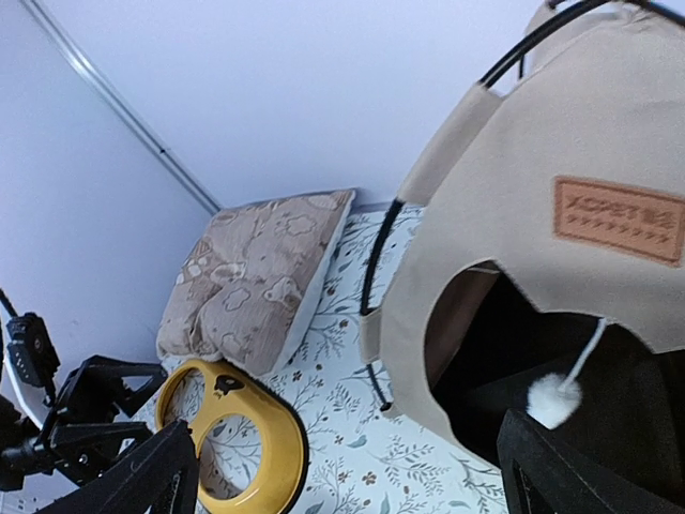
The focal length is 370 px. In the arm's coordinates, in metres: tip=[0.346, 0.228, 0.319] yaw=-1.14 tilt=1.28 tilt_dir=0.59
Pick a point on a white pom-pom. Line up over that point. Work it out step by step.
White pom-pom: pixel (552, 402)
Where the gripper would land: (501, 500)
Error right in the image ~ 0.075 m
Error up in the image ~ 0.088 m
Image right, in the arm's axes = (cos(yaw), sin(yaw)) = (cos(-1.14), sin(-1.14)) = (0.418, -0.909)
Image up, in the arm's axes = (-sin(yaw), cos(yaw)) = (0.909, 0.418)
Move = error right * image right + error up * image up = 0.075 * (0.418, -0.909) + 0.088 * (0.909, 0.418) = (0.111, -0.031) m
New position = tip + move = (0.346, 0.228) + (0.111, -0.031) = (0.457, 0.197) m
Distance to move = sqrt(0.111**2 + (-0.031)**2) = 0.115 m
Already lined up (within 0.02 m)? 0.115 >= 0.02, so no
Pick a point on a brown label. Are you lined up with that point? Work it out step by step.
Brown label: pixel (638, 222)
Where the gripper would land: (501, 500)
Error right in the image ~ 0.122 m
Error up in the image ~ 0.065 m
Image right, in the arm's axes = (cos(yaw), sin(yaw)) = (cos(-1.14), sin(-1.14)) = (0.418, -0.909)
Image up, in the arm's axes = (-sin(yaw), cos(yaw)) = (0.909, 0.418)
Move = error right * image right + error up * image up = 0.122 * (0.418, -0.909) + 0.065 * (0.909, 0.418) = (0.110, -0.084) m
New position = tip + move = (0.346, 0.228) + (0.110, -0.084) = (0.456, 0.144) m
Distance to move = sqrt(0.110**2 + (-0.084)**2) = 0.138 m
Lined up (within 0.02 m)? 0.138 >= 0.02, so no
